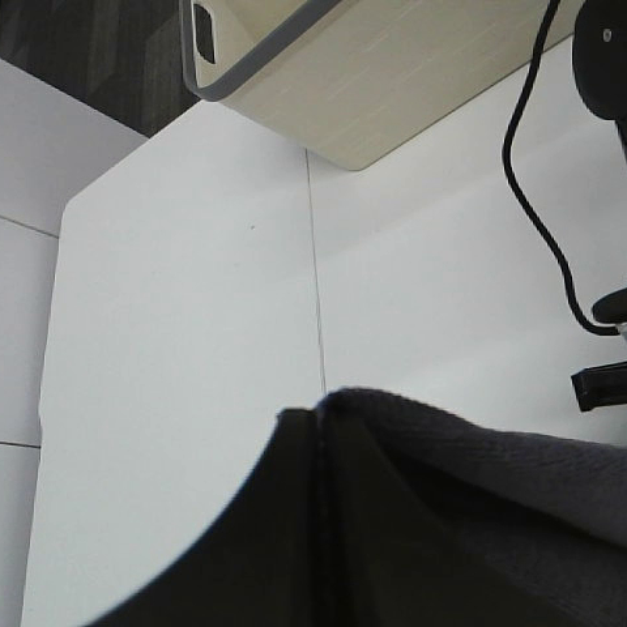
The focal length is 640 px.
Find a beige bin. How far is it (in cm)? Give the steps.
Location: (397, 79)
Edge pixels: (187, 85), (491, 85)
Apparent size = 491 - 187 = 304 px
Real size ≈ 28.8 cm
Depth = focal length * real size / apparent size = 640 * 28.8 / 304 = 60.6 cm
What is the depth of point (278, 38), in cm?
51.9
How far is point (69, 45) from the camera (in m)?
3.727
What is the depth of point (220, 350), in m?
0.787
